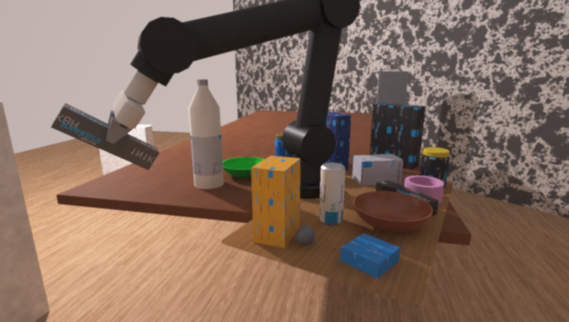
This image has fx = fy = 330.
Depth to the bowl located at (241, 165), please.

roughly 116.1 cm

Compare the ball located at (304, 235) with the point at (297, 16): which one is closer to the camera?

the ball located at (304, 235)

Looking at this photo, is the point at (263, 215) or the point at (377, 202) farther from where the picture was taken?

the point at (377, 202)

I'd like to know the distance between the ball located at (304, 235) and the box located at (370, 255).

roughly 13.0 cm

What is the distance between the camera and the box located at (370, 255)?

roughly 57.9 cm

